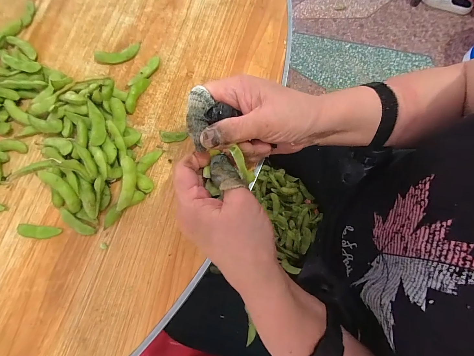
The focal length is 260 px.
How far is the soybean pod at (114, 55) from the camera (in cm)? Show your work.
Endpoints: (94, 58), (139, 48)
Actual span ≈ 5.7 cm
Span in pixels = √((139 - 94)² + (58 - 48)²) = 46 px
Distance from the camera = focal length × actual span / span in pixels = 260 × 5.7 / 46 = 32.2 cm
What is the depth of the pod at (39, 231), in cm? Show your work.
Endpoints: (16, 228), (60, 233)
Actual span ≈ 4.6 cm
Span in pixels = √((60 - 16)² + (233 - 228)²) = 44 px
Distance from the camera = focal length × actual span / span in pixels = 260 × 4.6 / 44 = 27.2 cm
